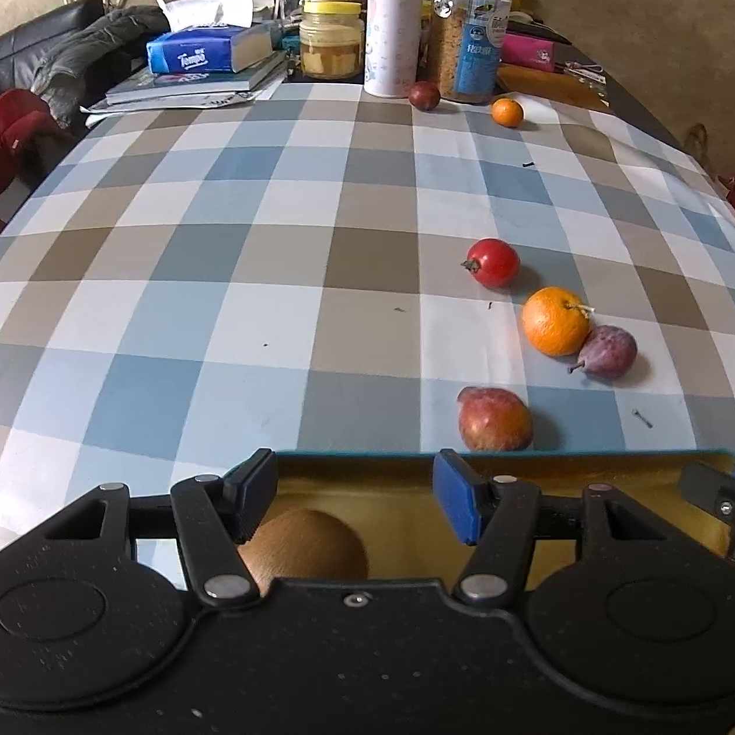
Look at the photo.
- closer to camera (the tissue box vs the gold tray): The gold tray.
- the reddish fruit depth from viewpoint: 19.8 centimeters.
- the red tomato grip opening: 3.5 centimeters.
- measured distance the brown kiwi located at (305, 546) to the purple plum located at (609, 351): 19.6 centimeters.
